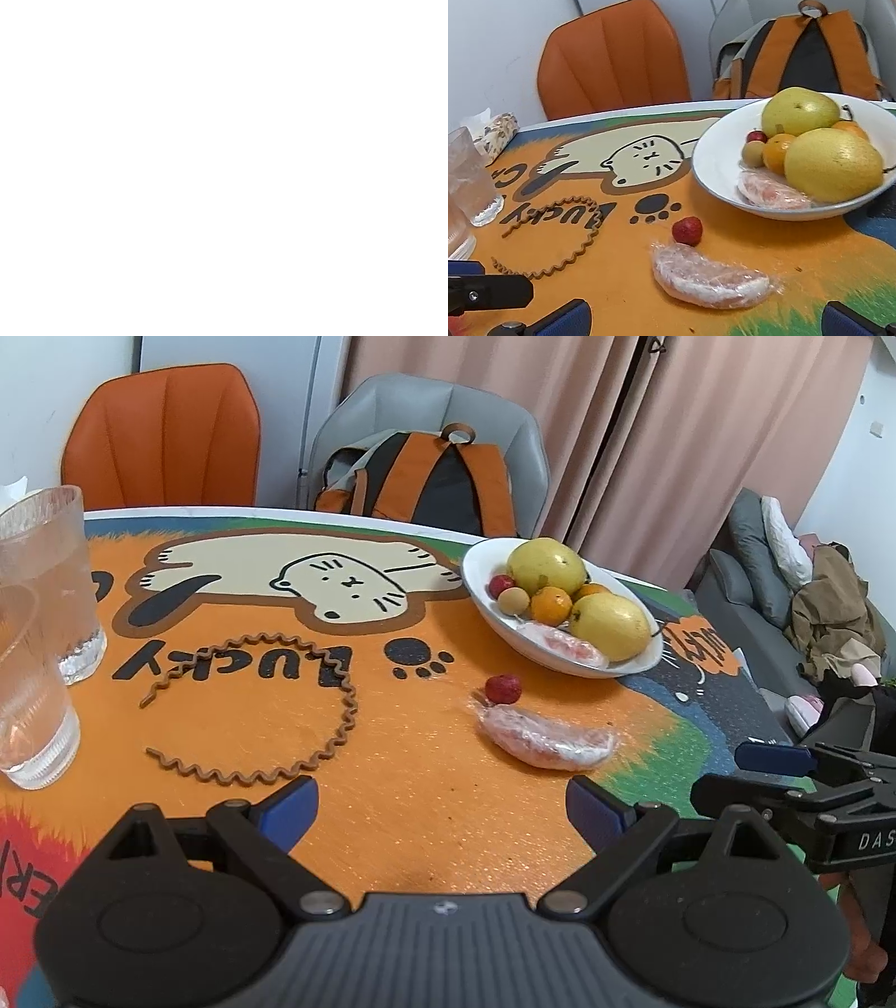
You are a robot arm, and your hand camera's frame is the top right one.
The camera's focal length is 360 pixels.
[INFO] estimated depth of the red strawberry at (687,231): 0.296 m
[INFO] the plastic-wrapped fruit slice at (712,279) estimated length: 0.089 m
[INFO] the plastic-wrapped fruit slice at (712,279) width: 0.036 m
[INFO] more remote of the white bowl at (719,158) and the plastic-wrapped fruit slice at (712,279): The white bowl
